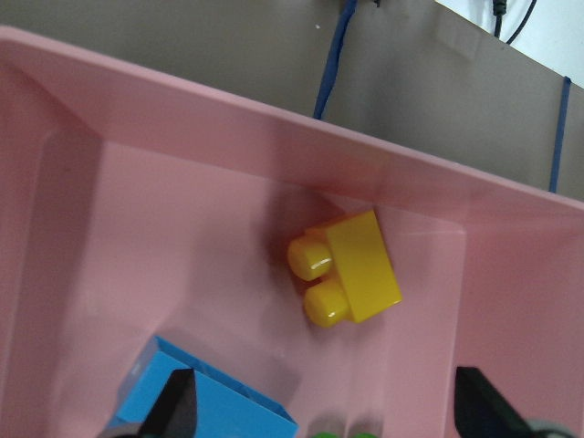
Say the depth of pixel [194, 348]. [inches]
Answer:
The depth is 10.3 in.
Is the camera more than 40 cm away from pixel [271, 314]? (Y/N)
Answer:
N.
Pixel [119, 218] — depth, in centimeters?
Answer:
The camera is 24.6 cm from pixel [119, 218].
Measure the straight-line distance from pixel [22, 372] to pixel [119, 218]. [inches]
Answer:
Approximately 3.8 in.
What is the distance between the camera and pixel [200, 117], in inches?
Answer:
Roughly 6.7 in from the viewpoint.
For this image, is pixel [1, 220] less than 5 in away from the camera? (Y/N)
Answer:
N.
